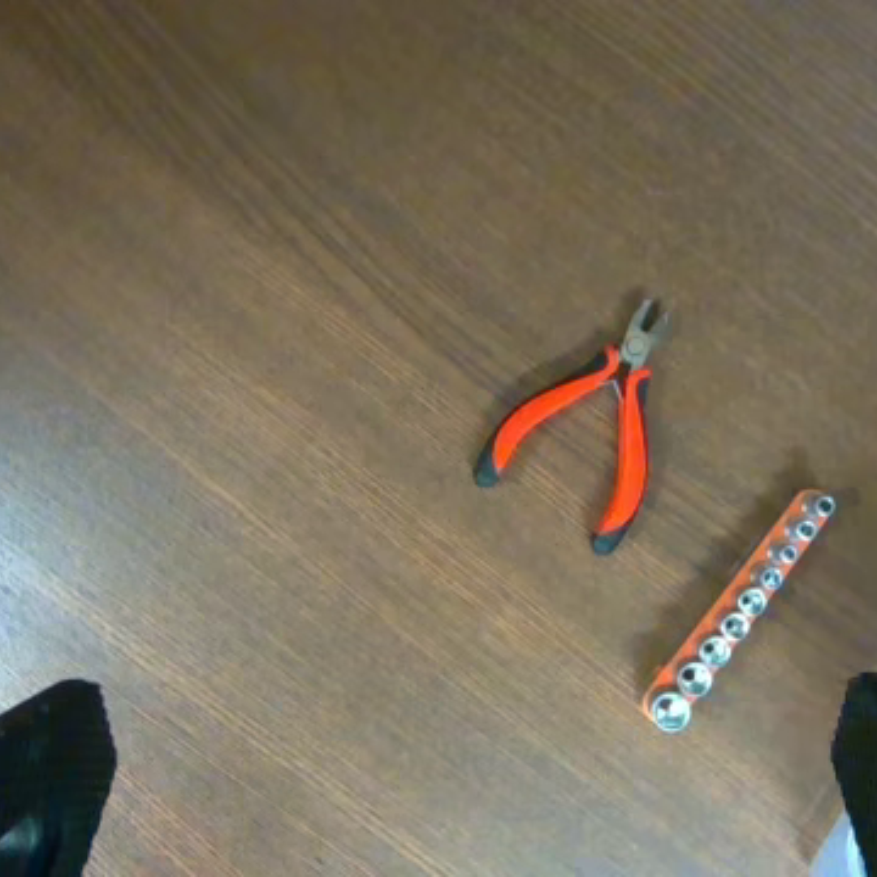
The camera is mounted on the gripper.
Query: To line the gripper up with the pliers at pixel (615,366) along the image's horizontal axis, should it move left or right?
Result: right
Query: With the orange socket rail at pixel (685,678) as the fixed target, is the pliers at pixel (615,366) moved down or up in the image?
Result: down
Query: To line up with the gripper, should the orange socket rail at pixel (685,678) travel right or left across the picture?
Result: left
